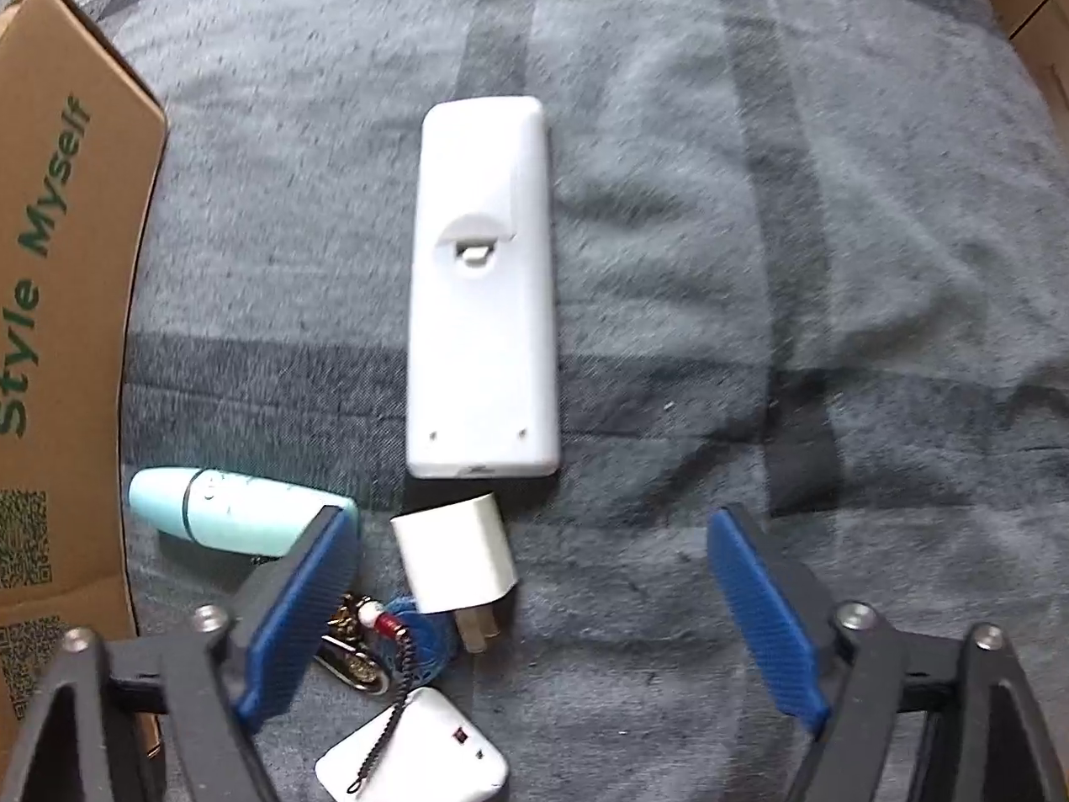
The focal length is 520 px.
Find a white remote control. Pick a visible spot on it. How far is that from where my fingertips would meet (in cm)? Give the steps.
Where the fingertips would meet: at (541, 513), depth ~ 12.9 cm
White remote control: at (483, 415), depth ~ 14.9 cm
Forward = object depth - fingertip depth = 14.9 - 12.9 = 2.0 cm
Right of the fingertips ~ -1.7 cm
Down from the fingertips ~ -2.3 cm
Total distance = sqrt(forward**2 + right**2 + down**2) = sqrt(2.0**2 + (-1.7)**2 + (-2.3)**2) = 3.5 cm
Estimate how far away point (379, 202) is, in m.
0.176
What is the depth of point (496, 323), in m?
0.154
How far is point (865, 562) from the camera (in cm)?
14.0
